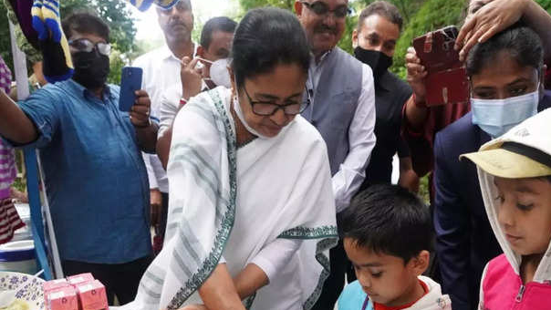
**Checking: how far is the woman's eyeglasses at <275, 108> from the spot at pixel <182, 142>?**
0.20 m

**camera-to-man wearing blue face mask at <458, 180> minus camera-to-woman's eyeglasses at <275, 108>?**
0.25 m

**Give the depth of the light blue face mask at <503, 112> relative to the camera.**
1.42 m

